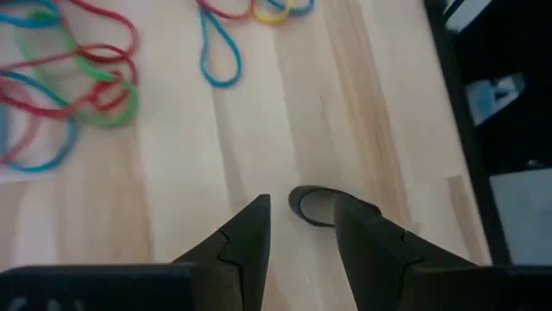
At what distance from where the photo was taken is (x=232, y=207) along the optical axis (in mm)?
162

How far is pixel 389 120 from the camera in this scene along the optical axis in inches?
8.01

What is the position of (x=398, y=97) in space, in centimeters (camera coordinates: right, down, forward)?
(9.0, -4.6, 20.9)

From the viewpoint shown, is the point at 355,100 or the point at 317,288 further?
the point at 355,100

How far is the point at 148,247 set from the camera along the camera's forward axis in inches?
5.78

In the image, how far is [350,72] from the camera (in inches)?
7.91

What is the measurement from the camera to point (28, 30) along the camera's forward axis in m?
0.15

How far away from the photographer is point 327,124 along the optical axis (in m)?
0.19

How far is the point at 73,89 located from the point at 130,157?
0.155ft

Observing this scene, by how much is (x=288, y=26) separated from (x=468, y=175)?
17.8 centimetres

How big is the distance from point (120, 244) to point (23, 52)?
0.11 meters

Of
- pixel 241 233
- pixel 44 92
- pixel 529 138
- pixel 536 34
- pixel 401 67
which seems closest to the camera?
pixel 241 233

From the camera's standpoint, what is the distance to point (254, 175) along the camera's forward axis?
0.17 m

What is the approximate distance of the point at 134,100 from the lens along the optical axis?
157 millimetres

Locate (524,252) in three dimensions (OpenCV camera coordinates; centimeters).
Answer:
(19.6, 7.5, 22.0)

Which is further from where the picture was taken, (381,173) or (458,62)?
(458,62)

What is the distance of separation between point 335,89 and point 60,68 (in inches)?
6.45
